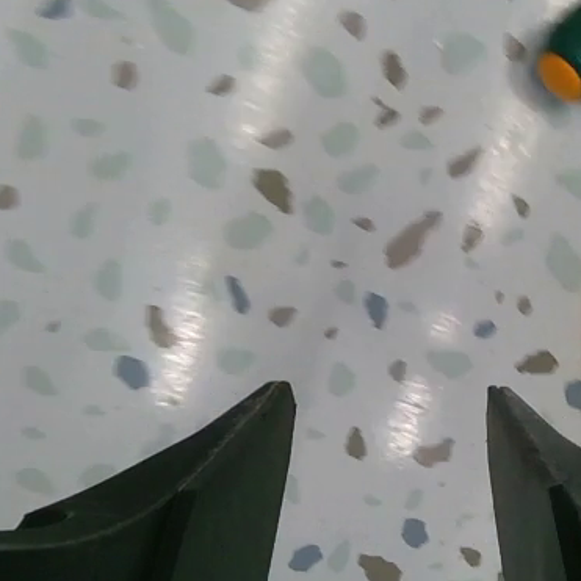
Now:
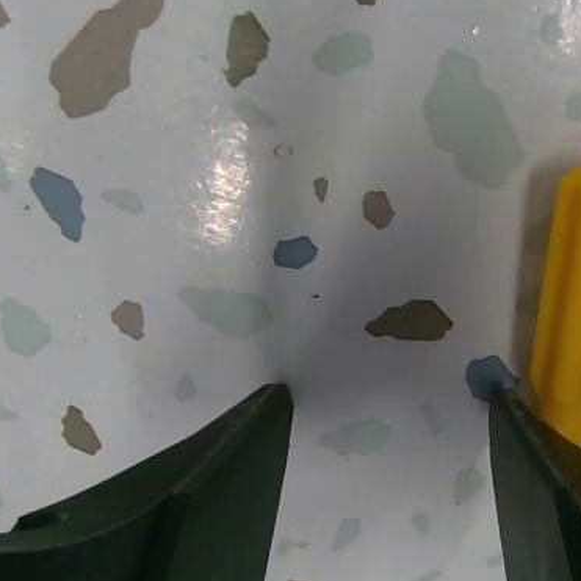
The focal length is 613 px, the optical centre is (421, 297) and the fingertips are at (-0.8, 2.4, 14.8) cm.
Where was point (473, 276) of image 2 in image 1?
[567, 336]
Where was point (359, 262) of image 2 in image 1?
[514, 332]
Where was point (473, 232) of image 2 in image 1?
[567, 314]
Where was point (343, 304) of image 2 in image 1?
[505, 353]
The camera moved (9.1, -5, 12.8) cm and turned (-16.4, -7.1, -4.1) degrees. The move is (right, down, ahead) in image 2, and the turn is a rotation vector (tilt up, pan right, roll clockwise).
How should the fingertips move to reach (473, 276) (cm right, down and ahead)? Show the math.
Same point in image 1: (567, 336)
Lens distortion: small
With the camera's turn undone = (567, 336) rotated by (16.4, 7.1, 4.1) degrees = (658, 170)
Parallax in x = 658 - 473 = 185 px
Pixels from centre = 658 - 421 = 237 px
Depth = (focal length * move right - pixels from centre * move ahead) / parallax = (613 * 9.1 - 237 * 12.8) / 185 = (5578.3 - 3033.6) / 185 = 2544.7 / 185 = 13.8 cm
Right of the camera = (x - centre x) * depth / focal length = (473 - 421) * 13.8 / 613 = 1.2 cm
Down from the camera = (y - centre y) * depth / focal length = (276 - 297) * 13.8 / 613 = -0.5 cm
From the fingertips = (right, down, depth) - fingertips = (1.2, -0.5, 13.8) - (-0.8, 2.4, 14.8) = (2.0, -2.9, -1.0) cm
If I closed now, would that point be between the fingertips? no
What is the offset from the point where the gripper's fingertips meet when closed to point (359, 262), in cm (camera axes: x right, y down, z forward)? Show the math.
Same point in image 1: (514, 332)
Lens distortion: small
With the camera's turn undone = (514, 332) rotated by (16.4, 7.1, 4.1) degrees = (601, 162)
Parallax in x = 601 - 359 = 242 px
Pixels from centre = 601 - 421 = 180 px
Depth = (focal length * move right - pixels from centre * move ahead) / parallax = (613 * 9.1 - 180 * 12.8) / 242 = (5578.3 - 2304) / 242 = 3274.3 / 242 = 13.5 cm
Right of the camera = (x - centre x) * depth / focal length = (359 - 421) * 13.5 / 613 = -1.4 cm
Down from the camera = (y - centre y) * depth / focal length = (262 - 297) * 13.5 / 613 = -0.8 cm
From the fingertips = (right, down, depth) - fingertips = (-1.4, -0.8, 13.5) - (-0.8, 2.4, 14.8) = (-0.6, -3.2, -1.3) cm
If I closed now, would that point be between the fingertips? no
